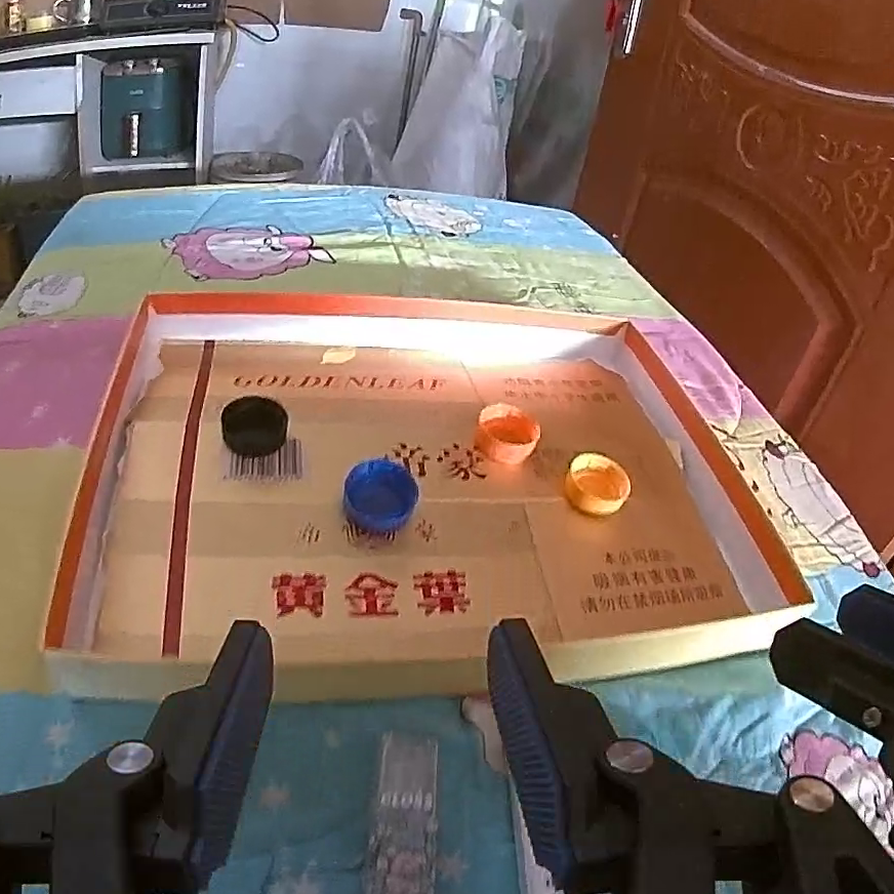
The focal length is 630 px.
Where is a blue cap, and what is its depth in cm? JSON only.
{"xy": [380, 491], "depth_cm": 26.0}
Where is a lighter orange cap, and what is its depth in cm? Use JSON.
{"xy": [597, 484], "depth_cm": 28.4}
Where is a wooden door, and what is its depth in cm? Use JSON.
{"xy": [852, 146], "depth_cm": 47.2}
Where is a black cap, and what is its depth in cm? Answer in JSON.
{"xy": [255, 423], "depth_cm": 27.5}
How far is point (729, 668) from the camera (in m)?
0.228
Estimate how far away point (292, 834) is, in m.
0.171
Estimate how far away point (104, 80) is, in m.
1.307
